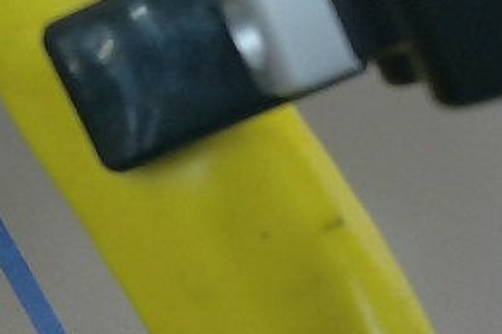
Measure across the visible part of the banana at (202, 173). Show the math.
True size: about 3.8 cm
Edge pixels: (92, 237), (299, 119)
Size in the image = sqrt((299 - 92)^2 + (237 - 119)^2) = 238 px
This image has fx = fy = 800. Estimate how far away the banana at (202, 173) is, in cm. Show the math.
Distance = focal length * true size / size in the image = 800 * 3.8 / 238 = 12.8 cm
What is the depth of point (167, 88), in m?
0.099
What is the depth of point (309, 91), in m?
0.092
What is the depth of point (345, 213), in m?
0.130
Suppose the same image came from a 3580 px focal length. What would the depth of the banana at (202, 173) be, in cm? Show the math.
Distance = focal length * true size / size in the image = 3580 * 3.8 / 238 = 57.2 cm
